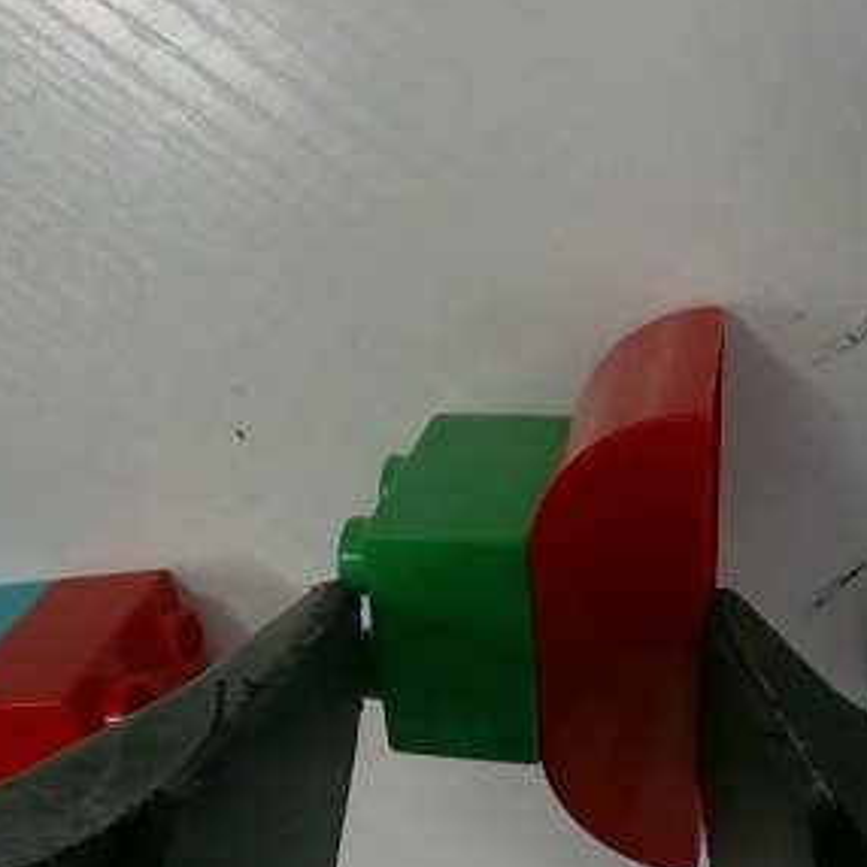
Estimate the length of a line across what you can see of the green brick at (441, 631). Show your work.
True span ≈ 4.2 cm
Endpoints: (430, 754), (461, 416)
Apparent span = sqrt((461 - 430)^2 + (754 - 416)^2) = 339 px
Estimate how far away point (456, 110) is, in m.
0.139
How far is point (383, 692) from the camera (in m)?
0.142
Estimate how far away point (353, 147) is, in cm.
14.3
